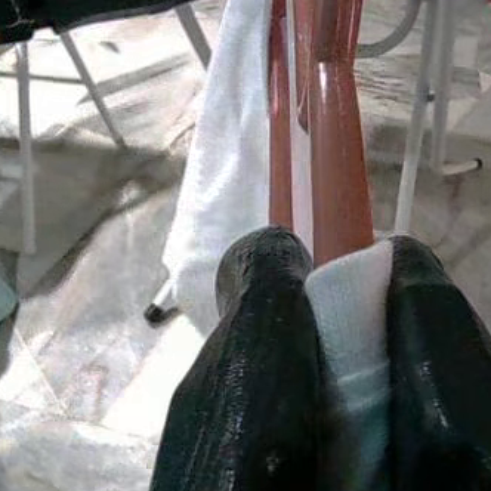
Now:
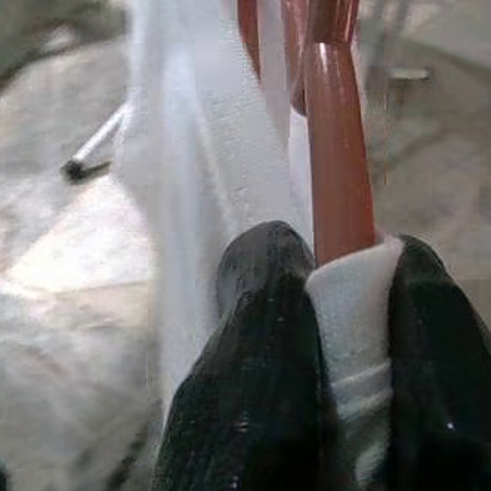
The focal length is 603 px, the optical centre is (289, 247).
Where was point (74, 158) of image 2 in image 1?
[153, 303]
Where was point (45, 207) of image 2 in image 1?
[131, 354]
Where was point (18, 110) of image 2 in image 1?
[99, 265]
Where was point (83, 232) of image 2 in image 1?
[169, 373]
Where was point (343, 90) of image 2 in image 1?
on the gripper
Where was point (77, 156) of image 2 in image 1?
[156, 299]
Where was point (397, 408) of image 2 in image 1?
on the gripper
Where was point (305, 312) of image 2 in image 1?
on the gripper
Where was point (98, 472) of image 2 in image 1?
out of view
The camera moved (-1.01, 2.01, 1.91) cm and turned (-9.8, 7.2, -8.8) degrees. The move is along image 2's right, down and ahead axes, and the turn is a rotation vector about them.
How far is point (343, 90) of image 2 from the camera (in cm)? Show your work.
Match in image 1: it moves with the camera, so can't triangulate
Depth by eye ≈ 9.1 cm
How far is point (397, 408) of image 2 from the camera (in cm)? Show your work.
Match in image 1: it moves with the camera, so can't triangulate
Depth by eye ≈ 6.4 cm
